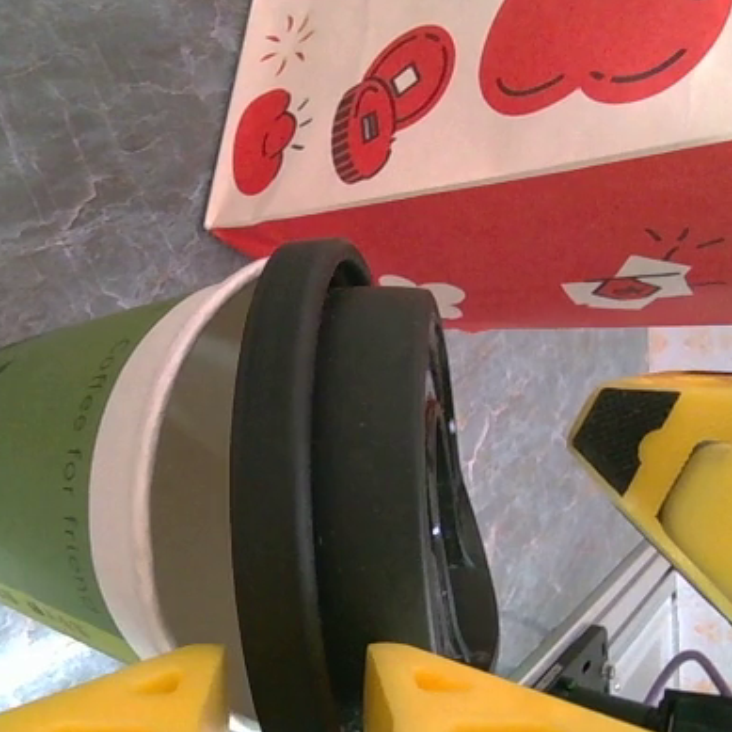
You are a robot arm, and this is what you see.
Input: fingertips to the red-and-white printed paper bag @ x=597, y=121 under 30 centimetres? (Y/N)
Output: Y
